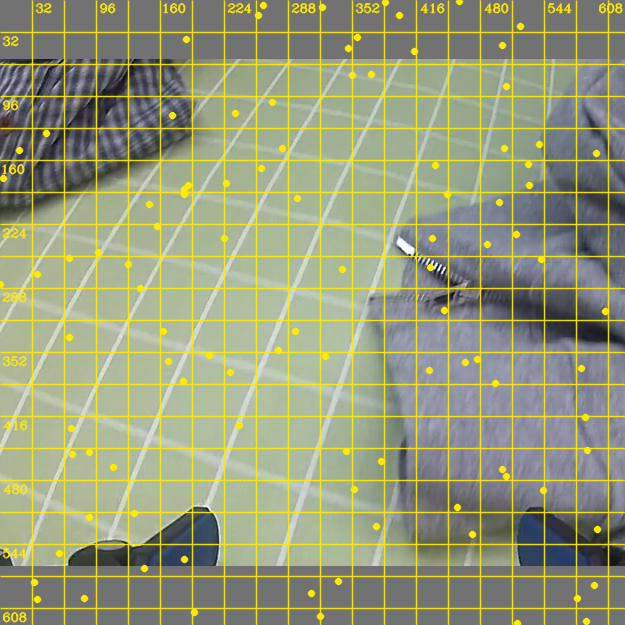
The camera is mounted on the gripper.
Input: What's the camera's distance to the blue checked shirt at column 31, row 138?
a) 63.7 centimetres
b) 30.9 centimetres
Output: b) 30.9 centimetres
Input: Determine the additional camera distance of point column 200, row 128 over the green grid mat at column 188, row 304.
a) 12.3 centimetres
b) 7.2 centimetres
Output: b) 7.2 centimetres
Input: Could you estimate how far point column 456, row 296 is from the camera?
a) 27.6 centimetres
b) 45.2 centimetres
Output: a) 27.6 centimetres
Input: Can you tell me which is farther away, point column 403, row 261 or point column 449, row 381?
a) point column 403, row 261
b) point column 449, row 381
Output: a) point column 403, row 261
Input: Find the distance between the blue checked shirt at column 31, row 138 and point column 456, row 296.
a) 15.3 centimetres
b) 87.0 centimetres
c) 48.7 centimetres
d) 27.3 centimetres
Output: d) 27.3 centimetres
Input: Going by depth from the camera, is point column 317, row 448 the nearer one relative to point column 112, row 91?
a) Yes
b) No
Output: a) Yes
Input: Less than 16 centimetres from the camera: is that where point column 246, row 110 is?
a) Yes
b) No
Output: b) No
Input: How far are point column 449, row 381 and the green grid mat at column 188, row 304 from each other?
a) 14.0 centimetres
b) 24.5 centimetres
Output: a) 14.0 centimetres
